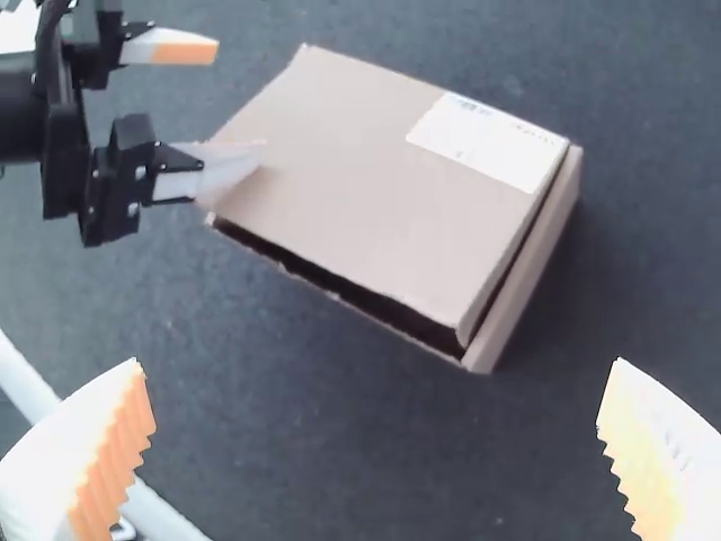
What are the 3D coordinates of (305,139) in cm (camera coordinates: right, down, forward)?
(-3.3, -7.5, 31.3)

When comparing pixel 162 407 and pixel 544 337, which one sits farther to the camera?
pixel 162 407

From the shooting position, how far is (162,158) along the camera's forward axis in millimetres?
270

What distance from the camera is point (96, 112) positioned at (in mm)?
513

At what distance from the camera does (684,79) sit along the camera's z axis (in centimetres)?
36.2

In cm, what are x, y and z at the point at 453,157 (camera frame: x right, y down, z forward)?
(4.0, -6.1, 29.1)

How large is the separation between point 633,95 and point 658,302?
0.14 metres

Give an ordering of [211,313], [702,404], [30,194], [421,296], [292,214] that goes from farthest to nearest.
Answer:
[30,194], [211,313], [702,404], [292,214], [421,296]

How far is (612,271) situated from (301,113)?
0.21m

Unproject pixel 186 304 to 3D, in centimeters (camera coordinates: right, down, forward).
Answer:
(-13.6, 1.5, 44.6)

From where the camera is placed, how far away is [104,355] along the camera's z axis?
46.4cm

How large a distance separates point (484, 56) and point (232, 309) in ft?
0.83

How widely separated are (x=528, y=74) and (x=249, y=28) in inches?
9.28

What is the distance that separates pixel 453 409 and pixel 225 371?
0.534 ft

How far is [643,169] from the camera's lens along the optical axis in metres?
0.36

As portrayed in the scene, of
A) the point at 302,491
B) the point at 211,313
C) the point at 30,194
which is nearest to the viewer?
the point at 302,491

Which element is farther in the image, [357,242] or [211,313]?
[211,313]

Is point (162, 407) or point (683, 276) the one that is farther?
point (162, 407)

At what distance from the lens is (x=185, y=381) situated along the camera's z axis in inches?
17.19

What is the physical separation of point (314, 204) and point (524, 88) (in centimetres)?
19.2

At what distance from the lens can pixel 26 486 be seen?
0.301ft

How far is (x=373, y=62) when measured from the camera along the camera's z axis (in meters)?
0.43

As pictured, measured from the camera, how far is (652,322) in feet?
1.14
